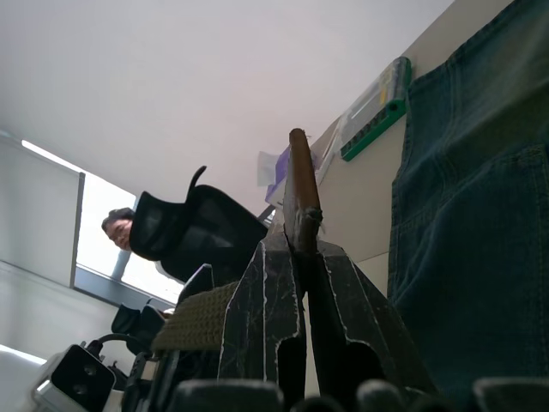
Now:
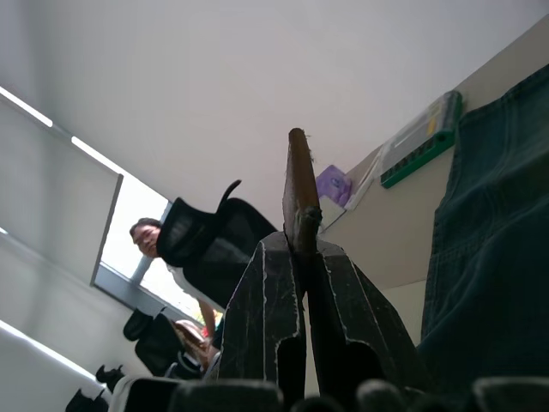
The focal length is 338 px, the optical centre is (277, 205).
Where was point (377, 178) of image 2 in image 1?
[337, 151]
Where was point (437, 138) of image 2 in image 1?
[390, 108]
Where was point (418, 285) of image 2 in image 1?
[382, 257]
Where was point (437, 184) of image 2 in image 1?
[393, 154]
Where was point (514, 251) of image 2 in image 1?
[461, 220]
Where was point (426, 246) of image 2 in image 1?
[387, 218]
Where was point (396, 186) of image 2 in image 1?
[356, 159]
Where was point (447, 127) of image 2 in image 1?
[398, 95]
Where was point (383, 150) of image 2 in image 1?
[341, 123]
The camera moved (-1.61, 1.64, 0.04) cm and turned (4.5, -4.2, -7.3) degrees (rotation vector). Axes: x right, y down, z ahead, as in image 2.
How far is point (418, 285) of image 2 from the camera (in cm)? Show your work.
In image 1: (382, 257)
Lens distortion: small
Without the rotation = (382, 257) rotated by (-4.5, 4.2, 7.3) degrees = (402, 301)
Parallax in x = 402 - 418 = -16 px
Pixels from centre = 402 - 277 = 125 px
Depth = (focal length * move right - pixels from centre * move ahead) / parallax = (338 * (-1.61) - 125 * 0.04) / (-16) = (-544.18 - 5) / (-16) = -549.18 / (-16) = 34.3 cm
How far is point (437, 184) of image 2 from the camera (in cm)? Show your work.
In image 1: (393, 154)
Lens distortion: small
Without the rotation = (393, 154) rotated by (-4.5, 4.2, 7.3) degrees = (424, 197)
Parallax in x = 424 - 437 = -13 px
Pixels from centre = 424 - 277 = 147 px
Depth = (focal length * move right - pixels from centre * move ahead) / parallax = (338 * (-1.61) - 147 * 0.04) / (-13) = (-544.18 - 5.88) / (-13) = -550.06 / (-13) = 42.3 cm
